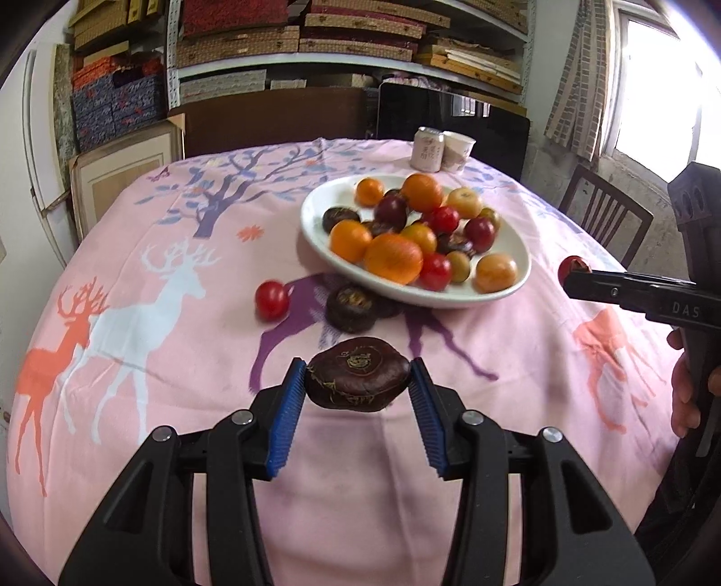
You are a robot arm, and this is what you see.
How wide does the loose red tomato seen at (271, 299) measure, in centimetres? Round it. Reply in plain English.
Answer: The width across the loose red tomato seen at (271, 299) works out to 3 centimetres.
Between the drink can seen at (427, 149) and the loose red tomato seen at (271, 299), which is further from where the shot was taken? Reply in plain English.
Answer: Between the loose red tomato seen at (271, 299) and the drink can seen at (427, 149), the one lying at greater depth is the drink can.
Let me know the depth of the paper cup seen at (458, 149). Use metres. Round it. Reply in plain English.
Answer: Seen from the camera, the paper cup seen at (458, 149) lies at a depth of 0.50 metres.
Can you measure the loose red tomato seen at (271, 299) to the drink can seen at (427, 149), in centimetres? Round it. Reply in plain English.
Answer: The estimated distance from the drink can seen at (427, 149) to the loose red tomato seen at (271, 299) is 47 centimetres.
